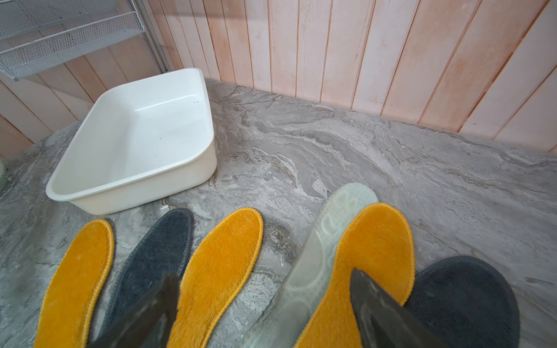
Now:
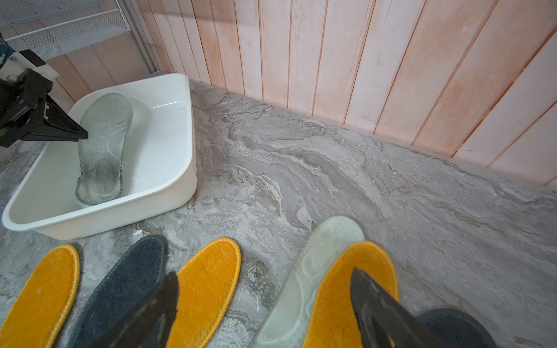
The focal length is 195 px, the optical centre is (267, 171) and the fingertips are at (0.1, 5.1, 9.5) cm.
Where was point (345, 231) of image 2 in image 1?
[360, 196]
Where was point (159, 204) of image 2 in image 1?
[183, 180]
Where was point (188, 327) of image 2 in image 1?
[220, 280]
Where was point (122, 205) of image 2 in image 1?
[152, 177]
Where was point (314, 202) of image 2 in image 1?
[328, 175]
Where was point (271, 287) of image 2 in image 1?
[293, 246]
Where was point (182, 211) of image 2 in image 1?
[204, 188]
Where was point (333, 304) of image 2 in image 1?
[353, 255]
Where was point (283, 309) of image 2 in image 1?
[306, 263]
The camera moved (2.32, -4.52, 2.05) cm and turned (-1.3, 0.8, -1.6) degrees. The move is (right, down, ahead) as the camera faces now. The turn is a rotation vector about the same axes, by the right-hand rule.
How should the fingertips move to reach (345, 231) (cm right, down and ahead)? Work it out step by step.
Same point in image 1: (360, 196)
Lens distortion: small
With the camera's turn undone = (360, 196) rotated by (1.3, -0.8, 1.6) degrees = (356, 194)
Parallax in y = 194 - 231 = -37 px
Pixels from centre = 194 - 171 = 23 px
Depth = (focal length · move down - pixels from centre · move ahead) / parallax = (195 · (-4.52) - 23 · 2.05) / (-37) = (-881.4 - 47.15) / (-37) = -928.55 / (-37) = 25.1 cm
Right of the camera ≈ 10.2 cm
Down from the camera ≈ 7.3 cm
From the fingertips = (right, down, depth) - fingertips = (10.2, 7.3, 25.1) - (0.1, 5.1, 9.5) = (10.1, 2.2, 15.6) cm
Between the fingers? no
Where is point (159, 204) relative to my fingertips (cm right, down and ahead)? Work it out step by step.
Same point in image 1: (183, 180)
Lens distortion: small
With the camera's turn undone = (183, 180) rotated by (1.3, -0.8, 1.6) degrees = (180, 173)
Parallax in y = 173 - 204 = -31 px
Pixels from centre = 173 - 171 = 2 px
Depth = (focal length · move down - pixels from centre · move ahead) / parallax = (195 · (-4.52) - 2 · 2.05) / (-31) = (-881.4 - 4.1) / (-31) = -885.5 / (-31) = 28.6 cm
Right of the camera ≈ -15.9 cm
Down from the camera ≈ 4.5 cm
From the fingertips = (right, down, depth) - fingertips = (-15.9, 4.5, 28.6) - (0.1, 5.1, 9.5) = (-16.0, -0.6, 19.1) cm
Between the fingers? no
